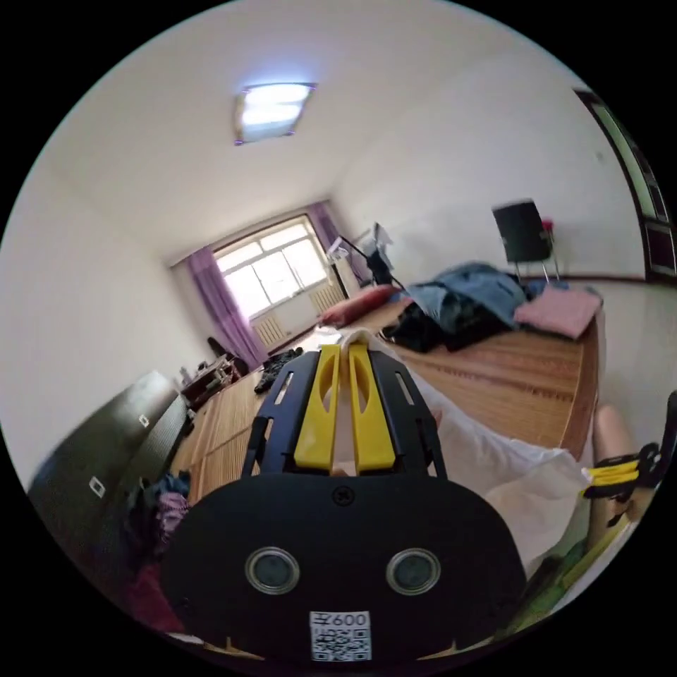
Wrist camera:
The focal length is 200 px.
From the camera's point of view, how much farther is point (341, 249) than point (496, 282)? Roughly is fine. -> 2.9m.
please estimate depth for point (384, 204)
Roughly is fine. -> 3.6m.
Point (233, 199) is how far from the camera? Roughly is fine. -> 2.9m.
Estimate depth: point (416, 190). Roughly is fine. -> 2.9m.
